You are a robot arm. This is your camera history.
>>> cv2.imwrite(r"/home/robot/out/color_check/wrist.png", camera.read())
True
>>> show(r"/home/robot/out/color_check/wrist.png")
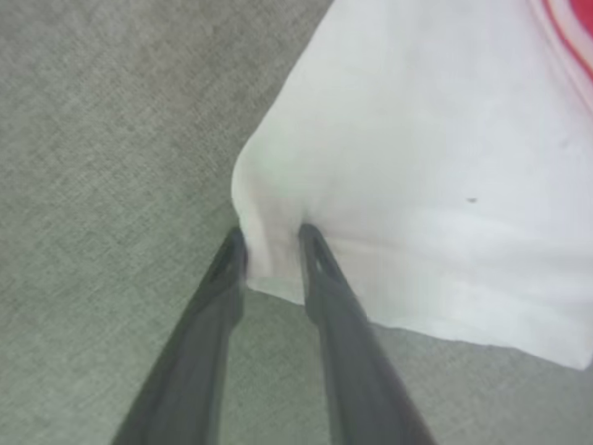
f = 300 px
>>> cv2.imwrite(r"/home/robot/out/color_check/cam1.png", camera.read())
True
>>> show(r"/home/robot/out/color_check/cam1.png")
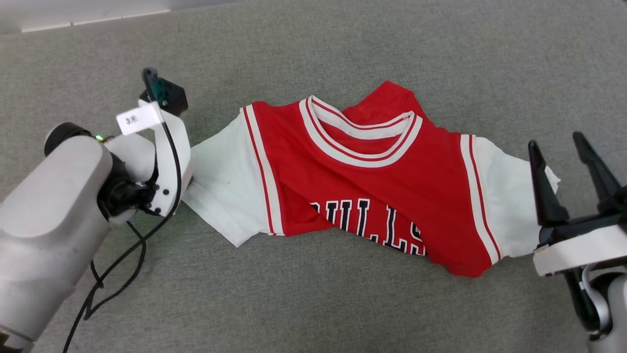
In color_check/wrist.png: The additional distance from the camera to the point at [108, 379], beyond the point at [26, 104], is 28 mm.
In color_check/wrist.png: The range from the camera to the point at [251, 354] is 100 mm.
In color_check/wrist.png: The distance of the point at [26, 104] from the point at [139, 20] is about 36 mm.
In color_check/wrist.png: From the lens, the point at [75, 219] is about 81 mm away.
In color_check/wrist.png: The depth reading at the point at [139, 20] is 71 mm.
